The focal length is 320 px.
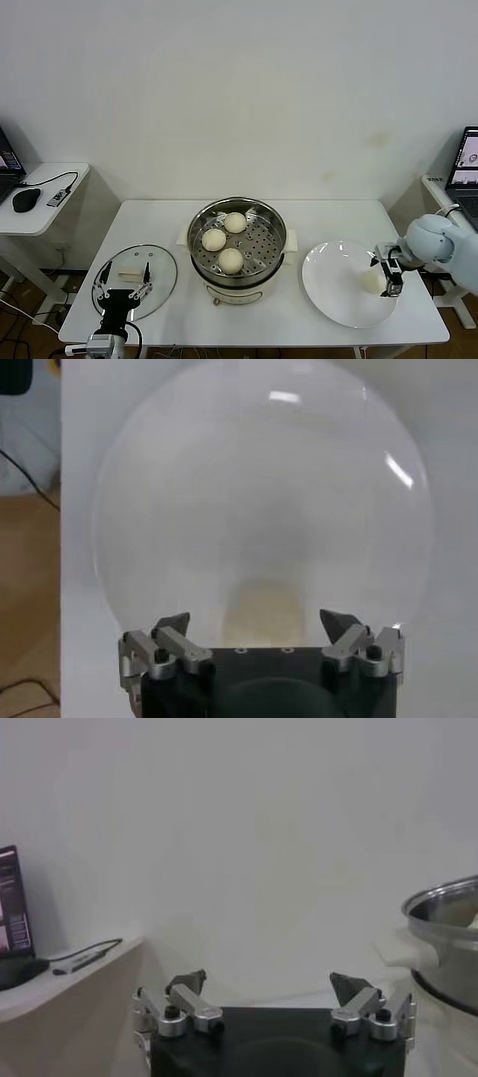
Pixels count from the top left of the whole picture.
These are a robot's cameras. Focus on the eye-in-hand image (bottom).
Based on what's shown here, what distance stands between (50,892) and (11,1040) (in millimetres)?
423

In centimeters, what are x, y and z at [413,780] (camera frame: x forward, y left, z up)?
(60.2, -33.9, 22.6)

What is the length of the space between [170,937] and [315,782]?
0.455m

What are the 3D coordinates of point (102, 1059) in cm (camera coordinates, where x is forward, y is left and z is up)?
(81.8, 34.2, -40.5)

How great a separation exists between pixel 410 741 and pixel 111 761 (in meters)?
0.618

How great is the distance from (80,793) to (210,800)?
30.3 centimetres

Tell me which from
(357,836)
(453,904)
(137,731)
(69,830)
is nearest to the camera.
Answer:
(453,904)

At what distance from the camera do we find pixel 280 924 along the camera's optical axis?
2.246 feet

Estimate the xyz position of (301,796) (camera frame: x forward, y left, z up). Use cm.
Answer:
(64.5, -12.7, 20.4)

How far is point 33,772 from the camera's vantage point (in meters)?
0.752

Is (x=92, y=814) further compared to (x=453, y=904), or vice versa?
(x=92, y=814)

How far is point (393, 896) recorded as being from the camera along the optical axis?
63.4 centimetres

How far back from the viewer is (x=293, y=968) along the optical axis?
692 mm

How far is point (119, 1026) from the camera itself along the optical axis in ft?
2.608

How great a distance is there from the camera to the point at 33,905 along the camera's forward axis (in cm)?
79.4

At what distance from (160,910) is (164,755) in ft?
1.094

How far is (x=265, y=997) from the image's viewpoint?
28.04 inches

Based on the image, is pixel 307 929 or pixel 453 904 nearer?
pixel 453 904

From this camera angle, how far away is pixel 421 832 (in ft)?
2.002

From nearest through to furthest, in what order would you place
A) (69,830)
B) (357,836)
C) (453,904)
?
(453,904)
(357,836)
(69,830)

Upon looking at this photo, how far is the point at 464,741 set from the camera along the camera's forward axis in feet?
1.891

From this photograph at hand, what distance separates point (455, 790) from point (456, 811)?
39mm
